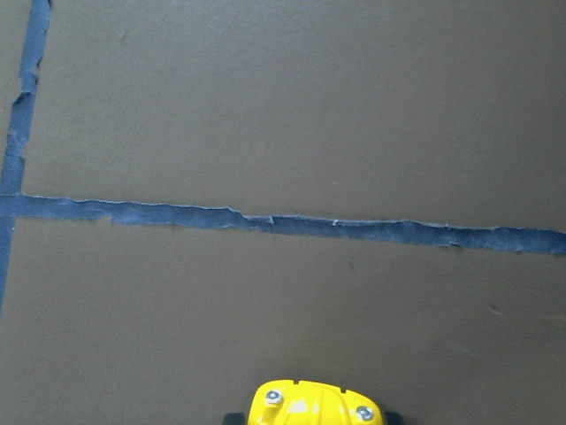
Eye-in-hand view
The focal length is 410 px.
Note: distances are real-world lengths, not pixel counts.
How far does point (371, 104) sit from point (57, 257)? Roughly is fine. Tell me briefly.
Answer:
Point (57, 257) and point (371, 104) are 146mm apart.
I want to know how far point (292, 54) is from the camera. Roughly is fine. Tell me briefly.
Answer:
Measured from the camera, point (292, 54) is 180mm away.
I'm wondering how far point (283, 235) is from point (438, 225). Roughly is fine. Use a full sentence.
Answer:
The segment joining point (438, 225) and point (283, 235) has a length of 62mm.
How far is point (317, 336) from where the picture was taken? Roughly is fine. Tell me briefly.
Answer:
Along the camera's viewing axis, point (317, 336) is 161mm out.
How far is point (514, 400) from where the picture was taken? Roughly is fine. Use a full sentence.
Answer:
Seen from the camera, point (514, 400) lies at a depth of 153mm.
